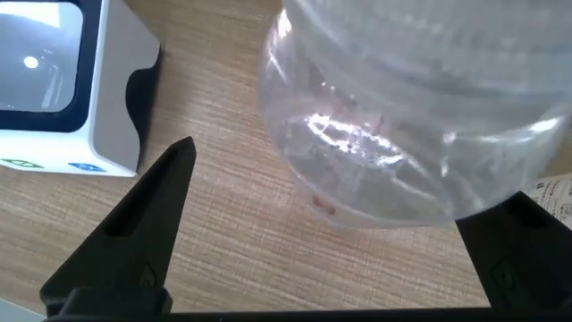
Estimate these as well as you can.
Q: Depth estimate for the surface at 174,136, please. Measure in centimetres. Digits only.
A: 21.0
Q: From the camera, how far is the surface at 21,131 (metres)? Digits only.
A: 0.155
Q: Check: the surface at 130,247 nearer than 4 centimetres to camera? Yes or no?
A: no
